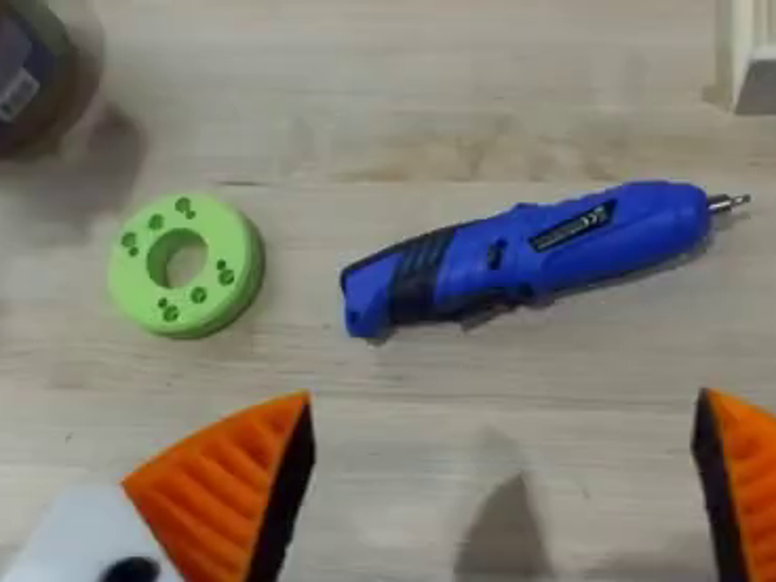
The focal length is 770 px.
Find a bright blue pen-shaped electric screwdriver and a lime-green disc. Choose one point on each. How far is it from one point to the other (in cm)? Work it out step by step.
Bright blue pen-shaped electric screwdriver: pixel (496, 262), depth ≈ 40.7 cm
Lime-green disc: pixel (182, 222), depth ≈ 45.8 cm
Offset across the image ≈ 18.8 cm
Depth offset = 45.8 - 40.7 = 5.1 cm
Straight-line distance = √(offset across the image² + depth offset²) = √(18.8² + 5.1²) = 19.5 cm
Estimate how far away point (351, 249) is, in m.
0.46
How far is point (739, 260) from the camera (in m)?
0.43
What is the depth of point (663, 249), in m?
0.41
